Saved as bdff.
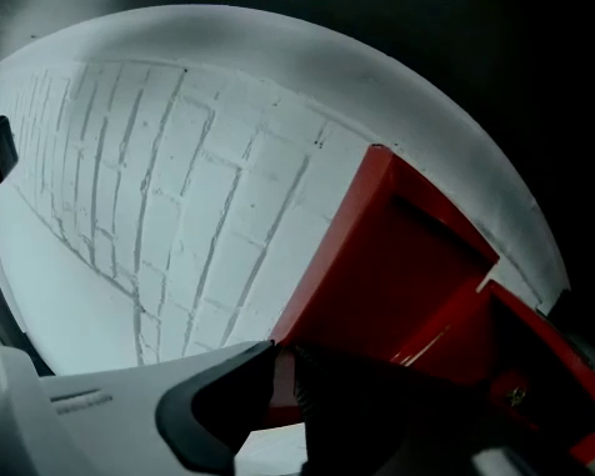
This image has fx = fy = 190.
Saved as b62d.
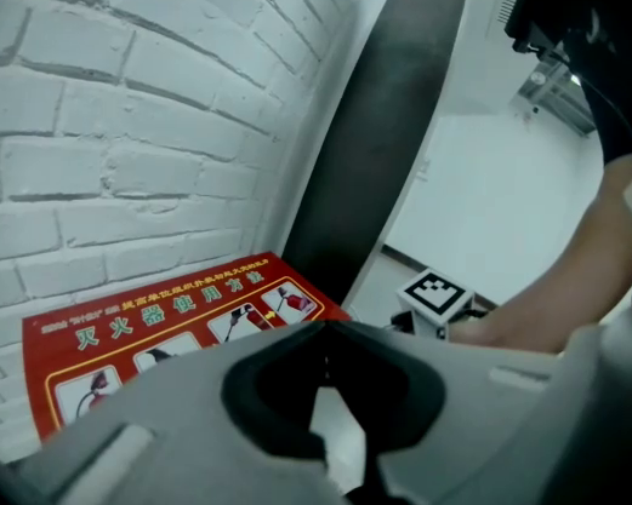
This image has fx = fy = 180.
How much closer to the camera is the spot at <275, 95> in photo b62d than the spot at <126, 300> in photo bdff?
4.6 cm.
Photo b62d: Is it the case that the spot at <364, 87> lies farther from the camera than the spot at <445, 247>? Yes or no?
No.
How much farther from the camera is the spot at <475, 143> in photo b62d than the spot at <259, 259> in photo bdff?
161.1 cm.
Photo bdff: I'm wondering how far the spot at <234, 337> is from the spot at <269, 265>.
Approximately 15.5 cm.
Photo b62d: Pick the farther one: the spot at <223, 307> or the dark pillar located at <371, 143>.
The dark pillar located at <371, 143>.
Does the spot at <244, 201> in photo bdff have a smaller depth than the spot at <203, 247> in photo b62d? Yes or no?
Yes.
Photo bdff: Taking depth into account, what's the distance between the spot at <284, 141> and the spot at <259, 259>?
Approximately 14.2 cm.
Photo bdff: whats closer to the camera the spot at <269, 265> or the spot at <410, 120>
The spot at <410, 120>.
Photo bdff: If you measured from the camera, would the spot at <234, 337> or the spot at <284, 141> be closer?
The spot at <284, 141>.
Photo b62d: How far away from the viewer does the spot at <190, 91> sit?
Approximately 14.1 cm.
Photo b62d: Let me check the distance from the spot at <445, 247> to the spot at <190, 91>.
Approximately 289.5 cm.
